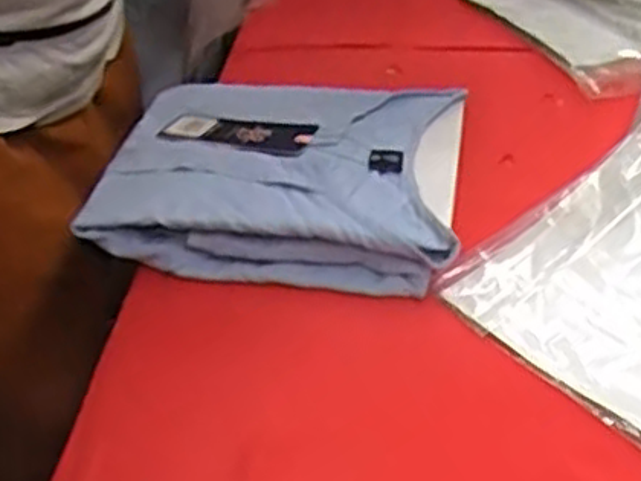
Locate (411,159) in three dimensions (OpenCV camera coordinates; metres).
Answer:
(0.067, -0.059, 0.658)

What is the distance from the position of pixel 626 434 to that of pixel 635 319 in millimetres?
97

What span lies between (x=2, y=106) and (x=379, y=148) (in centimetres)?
33.2

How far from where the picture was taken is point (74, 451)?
52.3cm

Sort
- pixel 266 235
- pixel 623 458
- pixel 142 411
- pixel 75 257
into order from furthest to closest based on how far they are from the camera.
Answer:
1. pixel 75 257
2. pixel 266 235
3. pixel 142 411
4. pixel 623 458

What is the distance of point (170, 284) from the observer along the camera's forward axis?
0.62 meters

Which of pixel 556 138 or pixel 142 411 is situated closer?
pixel 142 411

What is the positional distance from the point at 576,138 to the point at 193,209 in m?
0.32

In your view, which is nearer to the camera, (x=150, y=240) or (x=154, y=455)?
(x=154, y=455)

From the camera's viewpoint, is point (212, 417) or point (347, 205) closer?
point (212, 417)

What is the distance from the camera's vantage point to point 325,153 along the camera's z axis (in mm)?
671

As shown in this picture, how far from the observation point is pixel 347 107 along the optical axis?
2.399 ft

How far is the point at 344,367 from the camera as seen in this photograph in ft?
1.78

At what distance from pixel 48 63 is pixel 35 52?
14 mm

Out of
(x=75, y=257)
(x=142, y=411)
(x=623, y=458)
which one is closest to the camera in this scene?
(x=623, y=458)

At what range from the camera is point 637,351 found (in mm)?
546

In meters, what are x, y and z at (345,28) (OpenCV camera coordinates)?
(0.026, -0.219, 0.942)

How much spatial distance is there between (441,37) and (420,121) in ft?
0.78

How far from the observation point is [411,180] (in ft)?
2.06

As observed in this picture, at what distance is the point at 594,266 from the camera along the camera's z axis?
58.5 centimetres

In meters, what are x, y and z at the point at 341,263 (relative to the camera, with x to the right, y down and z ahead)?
(0.014, 0.016, 0.601)

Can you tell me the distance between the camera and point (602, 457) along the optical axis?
48.4 centimetres

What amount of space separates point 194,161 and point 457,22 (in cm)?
37.4
